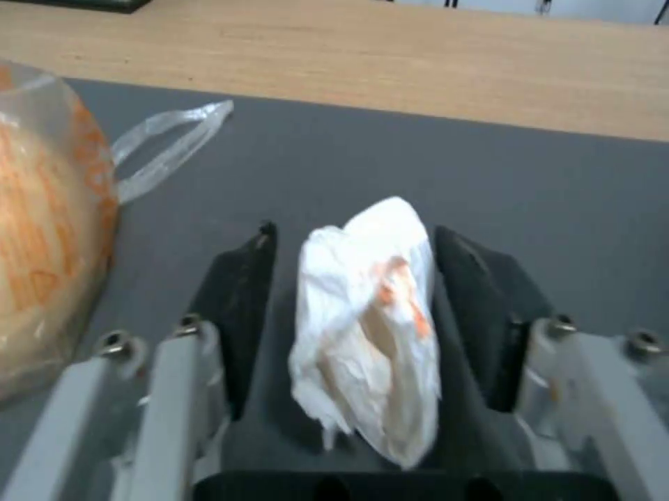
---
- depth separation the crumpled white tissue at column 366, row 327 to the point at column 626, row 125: 15.2 cm
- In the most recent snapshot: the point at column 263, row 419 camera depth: 10.2 cm
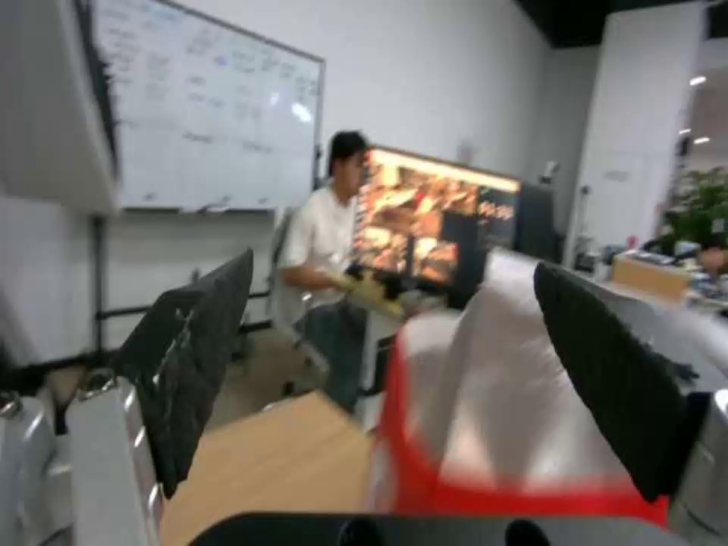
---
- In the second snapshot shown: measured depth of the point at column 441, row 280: 146.9 cm
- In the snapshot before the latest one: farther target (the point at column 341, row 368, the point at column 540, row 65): the point at column 540, row 65
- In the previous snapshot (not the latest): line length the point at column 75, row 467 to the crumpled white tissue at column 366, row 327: 5.8 cm
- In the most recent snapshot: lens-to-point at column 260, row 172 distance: 295.5 cm
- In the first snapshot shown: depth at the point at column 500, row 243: 15.4 cm
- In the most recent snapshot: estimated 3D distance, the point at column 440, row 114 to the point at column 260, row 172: 237.0 cm
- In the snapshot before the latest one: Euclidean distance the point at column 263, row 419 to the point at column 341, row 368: 3.5 cm
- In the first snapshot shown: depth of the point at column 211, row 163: 18.0 cm
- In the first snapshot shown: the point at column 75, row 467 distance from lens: 5.5 cm
